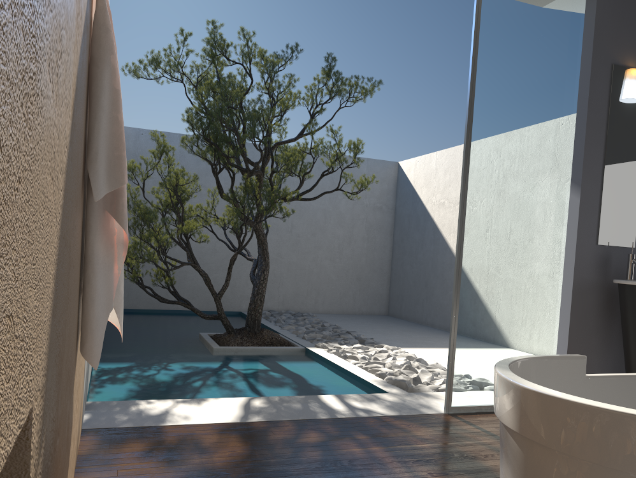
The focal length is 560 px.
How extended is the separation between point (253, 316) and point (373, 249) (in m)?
4.24

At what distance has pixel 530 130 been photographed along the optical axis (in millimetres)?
3979

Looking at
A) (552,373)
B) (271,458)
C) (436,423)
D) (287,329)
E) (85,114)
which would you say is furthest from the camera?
(287,329)

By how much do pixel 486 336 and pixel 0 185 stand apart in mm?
3675

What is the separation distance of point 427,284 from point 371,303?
1406 mm

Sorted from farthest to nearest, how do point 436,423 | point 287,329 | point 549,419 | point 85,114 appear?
1. point 287,329
2. point 436,423
3. point 85,114
4. point 549,419

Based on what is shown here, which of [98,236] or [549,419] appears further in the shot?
[98,236]

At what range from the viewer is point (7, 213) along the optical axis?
0.63m

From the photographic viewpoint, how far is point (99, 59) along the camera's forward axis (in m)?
2.13

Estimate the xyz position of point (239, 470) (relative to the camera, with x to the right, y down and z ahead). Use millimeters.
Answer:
(-361, 1064, 2533)

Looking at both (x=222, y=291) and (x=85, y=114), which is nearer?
(x=85, y=114)

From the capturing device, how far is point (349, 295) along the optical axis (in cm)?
988

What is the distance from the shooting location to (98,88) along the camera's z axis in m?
2.11

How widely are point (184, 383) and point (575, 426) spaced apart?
3.52m

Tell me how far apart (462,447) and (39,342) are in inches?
104

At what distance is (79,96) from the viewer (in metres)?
1.70

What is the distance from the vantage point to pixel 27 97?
735mm

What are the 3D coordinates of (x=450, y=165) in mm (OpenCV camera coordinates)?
(1998, -1101, 8625)

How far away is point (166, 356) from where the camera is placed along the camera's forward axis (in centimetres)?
534

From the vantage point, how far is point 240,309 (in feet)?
30.2

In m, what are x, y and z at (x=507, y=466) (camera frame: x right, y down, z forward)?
(0.54, 0.64, 1.55)

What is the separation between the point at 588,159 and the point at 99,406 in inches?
144

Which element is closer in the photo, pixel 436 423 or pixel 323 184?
pixel 436 423
